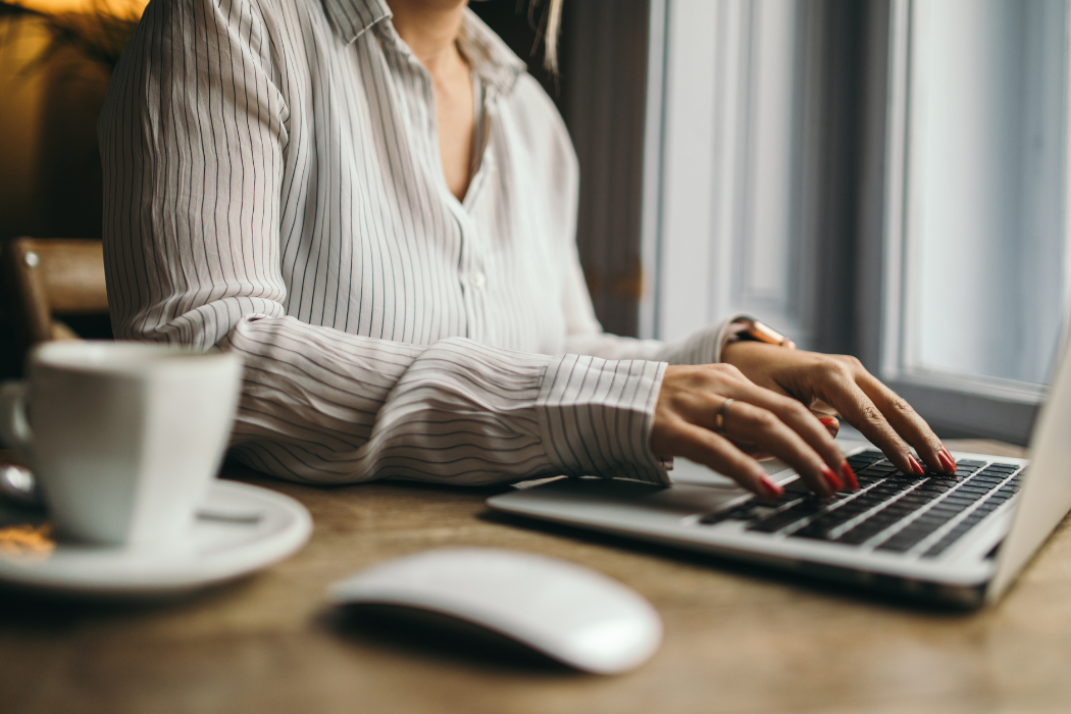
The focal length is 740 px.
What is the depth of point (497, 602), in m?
0.250
